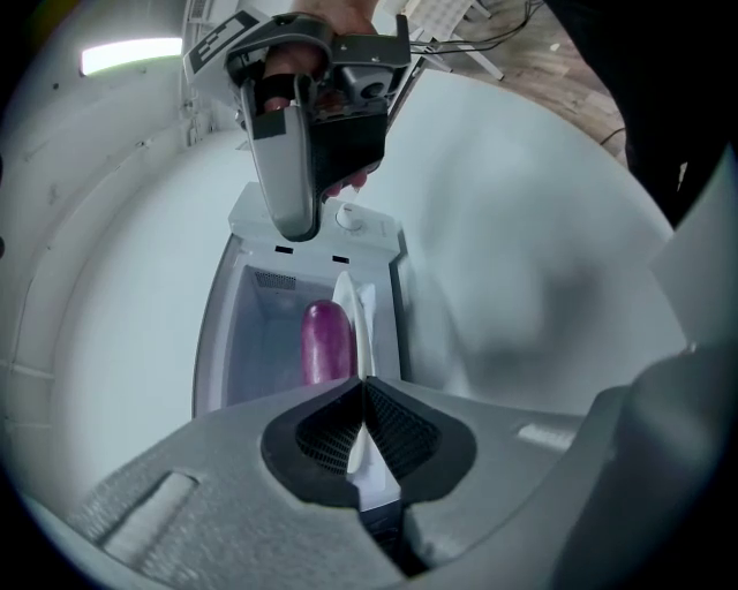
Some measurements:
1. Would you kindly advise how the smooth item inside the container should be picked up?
Gently, around its middle.
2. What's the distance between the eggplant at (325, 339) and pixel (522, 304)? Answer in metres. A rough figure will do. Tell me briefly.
The distance is about 0.16m.
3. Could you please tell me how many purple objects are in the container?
There is one purple object in the container.
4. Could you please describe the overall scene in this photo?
A hand-held gripper is reaching over an open, light-coloured container that sits on a white surface, with a shiny purple object inside. A person's hand is holding another grey and black gripper device near the top of the view. The surroundings include a pale wall, a bright light and a wood-look floor with some cables.
